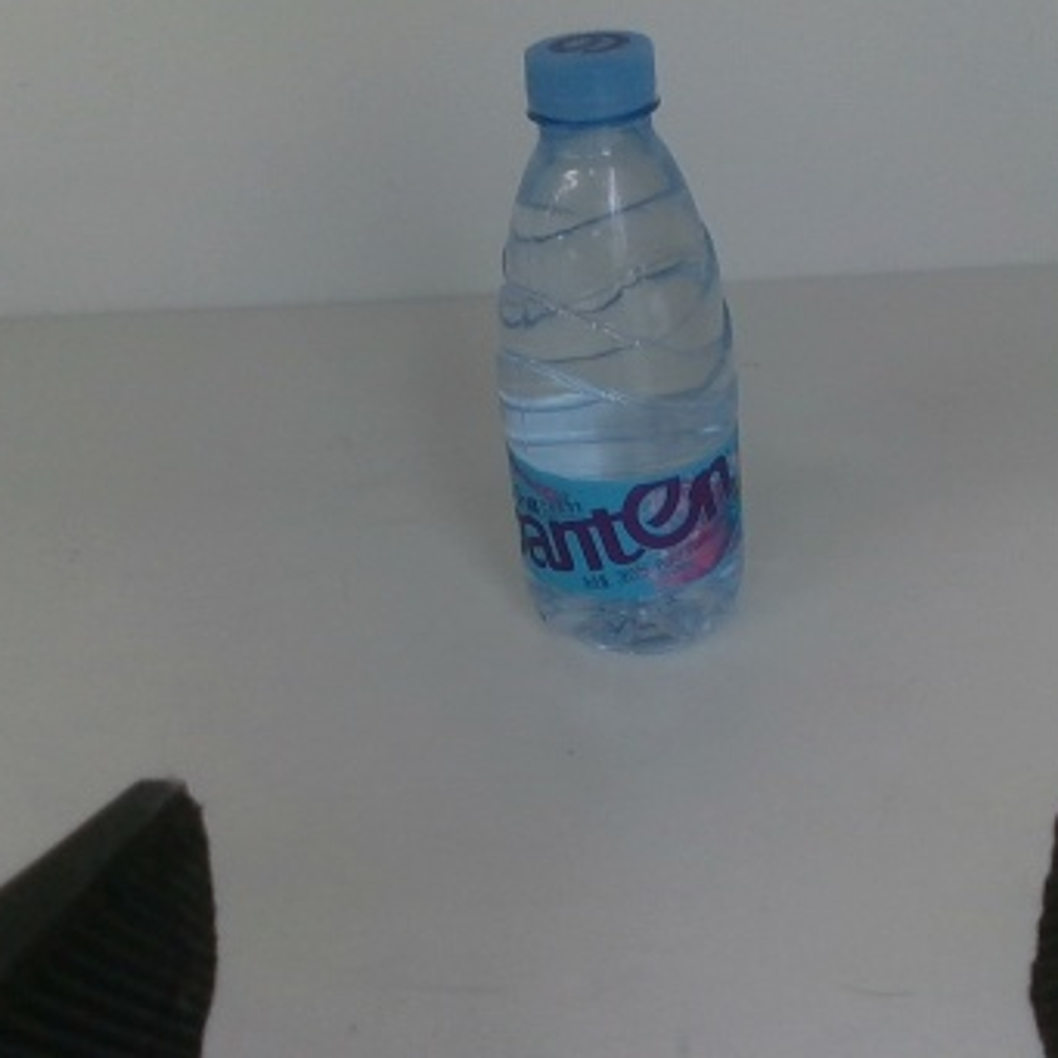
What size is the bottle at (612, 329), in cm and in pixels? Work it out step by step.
Physical size: about 16.9 cm
Edges: (583, 36), (644, 650)
Size in the image = sqrt((644 - 583)^2 + (650 - 36)^2) = 617 px
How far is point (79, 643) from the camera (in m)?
0.443
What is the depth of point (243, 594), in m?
0.459
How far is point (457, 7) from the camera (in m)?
0.587
